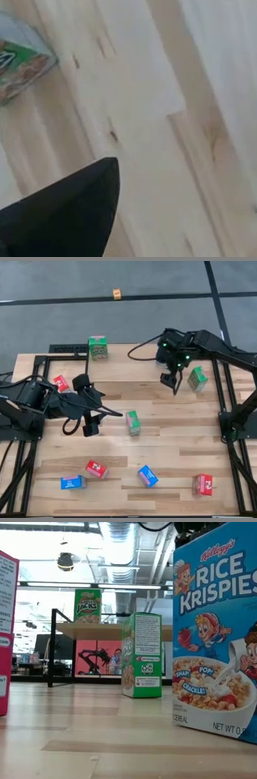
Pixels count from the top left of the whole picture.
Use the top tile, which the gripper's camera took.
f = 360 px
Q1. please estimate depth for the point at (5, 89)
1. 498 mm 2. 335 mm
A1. 2

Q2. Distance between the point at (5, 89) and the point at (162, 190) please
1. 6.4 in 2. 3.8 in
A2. 1

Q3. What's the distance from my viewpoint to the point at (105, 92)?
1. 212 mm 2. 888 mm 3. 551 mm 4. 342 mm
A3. 4

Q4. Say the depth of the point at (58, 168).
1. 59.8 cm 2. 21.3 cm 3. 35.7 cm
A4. 3

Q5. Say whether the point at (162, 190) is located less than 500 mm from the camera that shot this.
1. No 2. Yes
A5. 2

